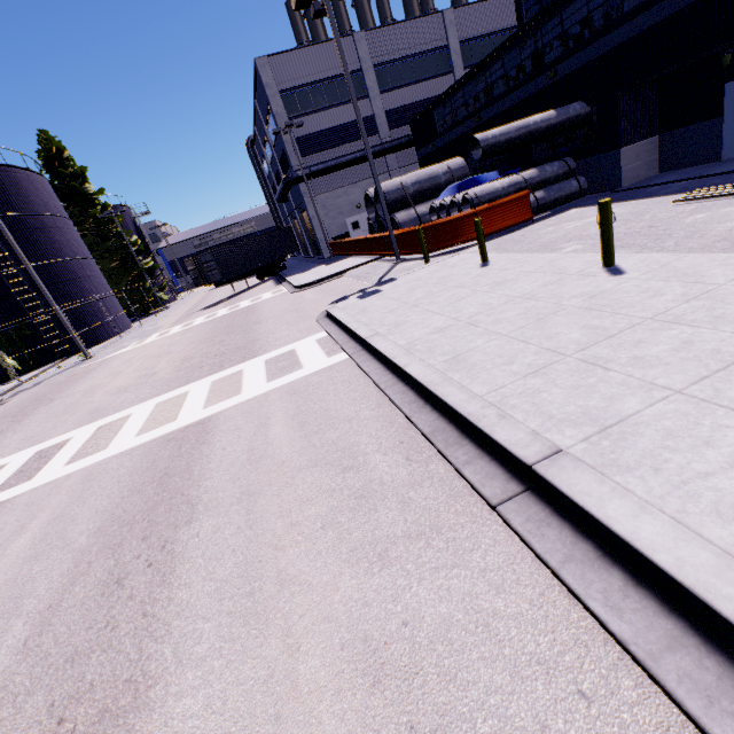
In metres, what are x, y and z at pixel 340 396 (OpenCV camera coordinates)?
(-0.45, 0.49, 6.12)

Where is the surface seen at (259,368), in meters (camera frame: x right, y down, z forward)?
(-2.63, 0.04, 9.00)

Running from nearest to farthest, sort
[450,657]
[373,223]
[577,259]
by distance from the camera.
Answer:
[450,657] < [577,259] < [373,223]

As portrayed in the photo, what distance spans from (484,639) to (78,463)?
26.0 feet

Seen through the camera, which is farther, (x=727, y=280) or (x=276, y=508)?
(x=727, y=280)

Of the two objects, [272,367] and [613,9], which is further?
[613,9]

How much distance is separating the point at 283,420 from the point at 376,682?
412 cm

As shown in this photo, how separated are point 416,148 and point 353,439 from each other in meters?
31.4

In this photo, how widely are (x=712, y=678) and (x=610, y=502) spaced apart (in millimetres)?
939

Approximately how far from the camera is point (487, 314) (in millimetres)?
6629

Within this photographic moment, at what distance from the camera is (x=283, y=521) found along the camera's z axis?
381 cm

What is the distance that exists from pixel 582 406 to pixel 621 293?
3189 mm

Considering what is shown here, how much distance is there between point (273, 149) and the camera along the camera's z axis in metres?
36.2

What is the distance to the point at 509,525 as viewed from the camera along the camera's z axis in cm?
288

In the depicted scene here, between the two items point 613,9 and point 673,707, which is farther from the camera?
point 613,9

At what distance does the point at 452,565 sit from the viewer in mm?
2777

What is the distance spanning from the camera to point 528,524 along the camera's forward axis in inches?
111

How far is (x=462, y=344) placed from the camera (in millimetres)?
5777

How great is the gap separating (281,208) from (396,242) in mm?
38552

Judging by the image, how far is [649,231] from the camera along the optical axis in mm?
8727

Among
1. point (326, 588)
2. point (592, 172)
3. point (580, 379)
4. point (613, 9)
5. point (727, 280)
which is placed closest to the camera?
point (326, 588)

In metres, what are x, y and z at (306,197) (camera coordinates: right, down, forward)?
(-5.09, -14.30, 31.02)

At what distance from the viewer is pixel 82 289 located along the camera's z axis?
26.5 meters
